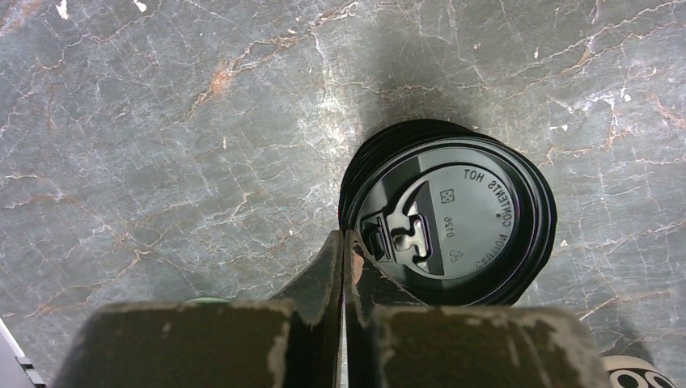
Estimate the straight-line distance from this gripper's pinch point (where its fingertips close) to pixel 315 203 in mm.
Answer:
81

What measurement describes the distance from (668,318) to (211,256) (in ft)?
1.034

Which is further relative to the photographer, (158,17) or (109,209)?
(109,209)

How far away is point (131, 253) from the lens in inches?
10.38

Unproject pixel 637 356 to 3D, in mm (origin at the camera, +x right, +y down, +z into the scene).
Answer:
(205, 115, 246)

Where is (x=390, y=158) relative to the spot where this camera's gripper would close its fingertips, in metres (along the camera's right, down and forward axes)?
(0.019, -0.033, -0.008)

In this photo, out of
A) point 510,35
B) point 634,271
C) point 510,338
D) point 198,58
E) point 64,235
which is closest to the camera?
point 510,338

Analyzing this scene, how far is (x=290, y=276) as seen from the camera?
0.832ft

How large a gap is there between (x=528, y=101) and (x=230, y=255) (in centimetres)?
21.5

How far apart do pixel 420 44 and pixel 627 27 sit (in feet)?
0.323

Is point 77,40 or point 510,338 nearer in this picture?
point 510,338

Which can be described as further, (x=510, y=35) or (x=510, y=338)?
(x=510, y=35)

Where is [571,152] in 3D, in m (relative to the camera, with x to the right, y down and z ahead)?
(0.125, -0.024, 0.194)

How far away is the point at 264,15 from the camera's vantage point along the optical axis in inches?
7.30

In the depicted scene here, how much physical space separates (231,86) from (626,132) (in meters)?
0.221

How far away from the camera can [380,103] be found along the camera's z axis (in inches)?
7.75

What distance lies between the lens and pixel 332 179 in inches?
8.62

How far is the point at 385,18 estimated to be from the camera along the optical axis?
17.9 centimetres

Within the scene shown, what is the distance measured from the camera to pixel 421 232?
6.16 inches

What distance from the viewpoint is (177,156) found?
226mm

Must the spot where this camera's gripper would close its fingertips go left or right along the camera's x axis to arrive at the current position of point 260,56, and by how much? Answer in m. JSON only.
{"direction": "left", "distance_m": 0.047}

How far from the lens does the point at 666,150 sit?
0.188m

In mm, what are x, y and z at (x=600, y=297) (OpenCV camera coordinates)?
(167, 68, 230)

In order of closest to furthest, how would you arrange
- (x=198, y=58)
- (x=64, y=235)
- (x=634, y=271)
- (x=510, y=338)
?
(x=510, y=338) < (x=198, y=58) < (x=634, y=271) < (x=64, y=235)

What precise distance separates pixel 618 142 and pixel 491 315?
210 mm

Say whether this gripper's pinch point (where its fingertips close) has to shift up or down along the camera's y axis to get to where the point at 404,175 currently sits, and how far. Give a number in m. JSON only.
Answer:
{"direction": "up", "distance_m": 0.027}

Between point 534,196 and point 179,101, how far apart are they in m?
0.200
